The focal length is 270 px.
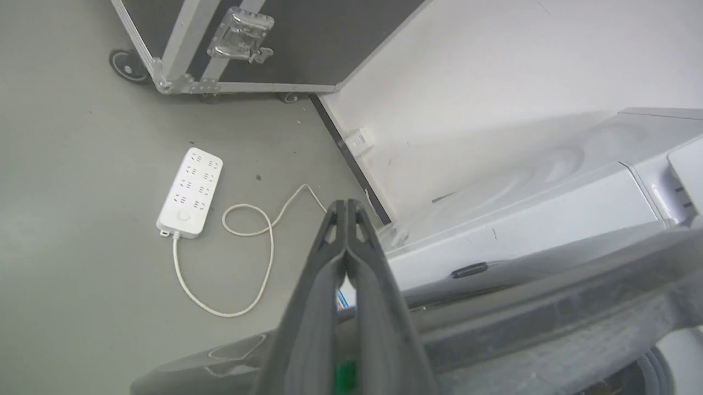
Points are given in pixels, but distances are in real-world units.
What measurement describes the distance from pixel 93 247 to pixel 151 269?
4.49 inches

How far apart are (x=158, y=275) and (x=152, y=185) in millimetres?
226

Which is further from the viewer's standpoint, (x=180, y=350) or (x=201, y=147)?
(x=201, y=147)

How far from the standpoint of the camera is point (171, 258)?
0.60 m

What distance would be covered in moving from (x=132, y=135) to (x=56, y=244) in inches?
12.40

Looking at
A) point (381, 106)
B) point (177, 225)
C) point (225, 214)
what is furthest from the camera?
point (381, 106)

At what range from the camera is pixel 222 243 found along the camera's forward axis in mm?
698

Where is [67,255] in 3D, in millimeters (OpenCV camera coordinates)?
(-540, 123, 483)

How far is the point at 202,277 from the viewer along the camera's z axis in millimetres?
624

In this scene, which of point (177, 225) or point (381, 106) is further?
point (381, 106)

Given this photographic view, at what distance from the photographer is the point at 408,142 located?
3.796 ft

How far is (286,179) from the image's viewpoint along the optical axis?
3.153ft

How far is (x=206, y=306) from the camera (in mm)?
597

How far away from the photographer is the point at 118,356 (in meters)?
0.46

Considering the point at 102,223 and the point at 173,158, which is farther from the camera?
the point at 173,158

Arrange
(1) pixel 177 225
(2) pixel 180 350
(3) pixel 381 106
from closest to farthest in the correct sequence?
(2) pixel 180 350 → (1) pixel 177 225 → (3) pixel 381 106

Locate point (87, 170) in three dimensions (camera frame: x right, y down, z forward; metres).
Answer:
(-0.586, -0.046, 0.573)

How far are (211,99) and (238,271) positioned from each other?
0.60 m

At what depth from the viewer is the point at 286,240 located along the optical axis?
0.83 metres

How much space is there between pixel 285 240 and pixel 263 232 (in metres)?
0.07

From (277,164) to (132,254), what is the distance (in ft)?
1.69

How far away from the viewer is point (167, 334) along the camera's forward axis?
20.84 inches

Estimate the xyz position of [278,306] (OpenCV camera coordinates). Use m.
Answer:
(-0.191, 0.307, 0.706)
